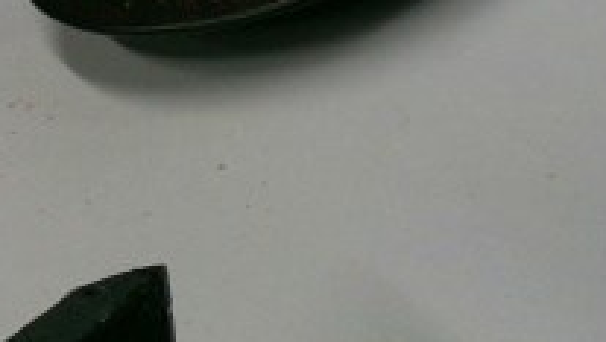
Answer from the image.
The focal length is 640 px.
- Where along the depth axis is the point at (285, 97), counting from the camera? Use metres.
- It's roughly 0.196 metres from the lens.
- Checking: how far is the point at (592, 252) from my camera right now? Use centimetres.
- Approximately 12.5 centimetres.
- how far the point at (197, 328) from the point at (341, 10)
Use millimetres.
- Around 118 millimetres.
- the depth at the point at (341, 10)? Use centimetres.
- 21.7 centimetres.
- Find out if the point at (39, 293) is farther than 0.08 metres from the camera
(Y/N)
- Y
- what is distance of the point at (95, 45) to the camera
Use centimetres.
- Looks like 25.5 centimetres.
